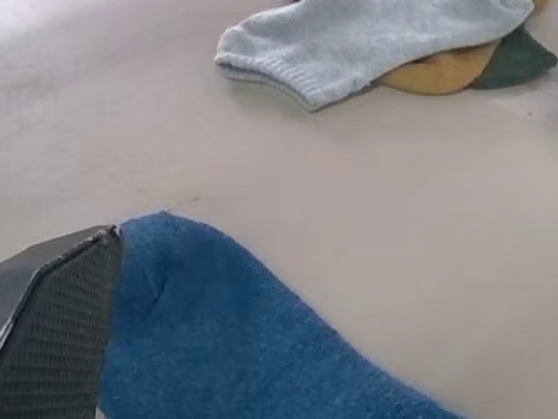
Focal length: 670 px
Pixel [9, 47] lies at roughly 15.3 in from the camera.
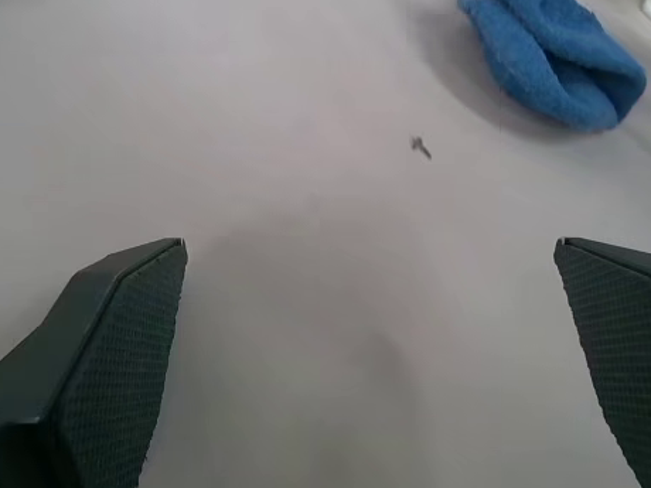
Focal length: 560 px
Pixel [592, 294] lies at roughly 3.5 in from the camera.
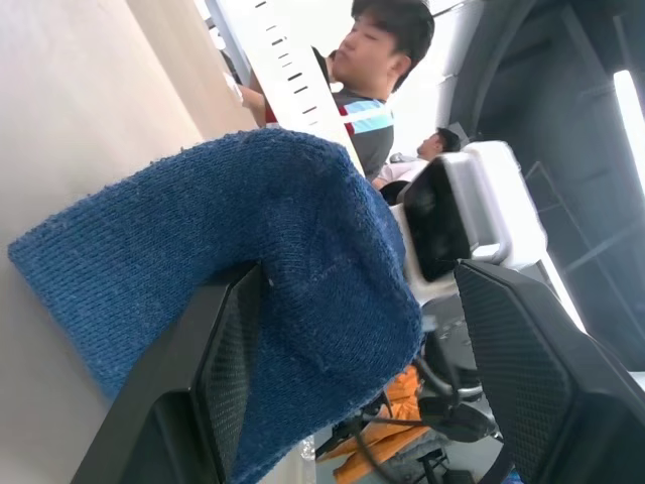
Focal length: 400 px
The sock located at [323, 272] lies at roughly 3.9 in from the camera.
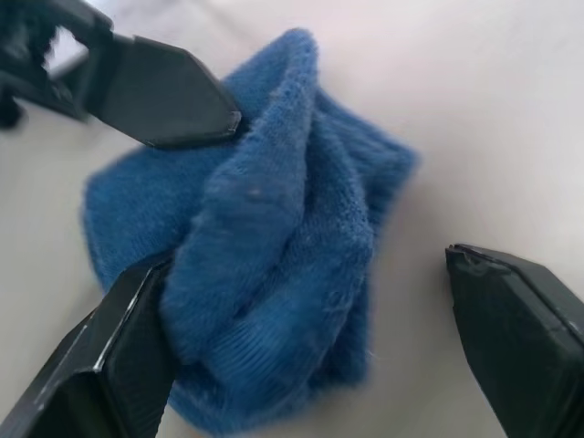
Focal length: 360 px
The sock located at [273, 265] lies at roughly 3.1 in from the camera.
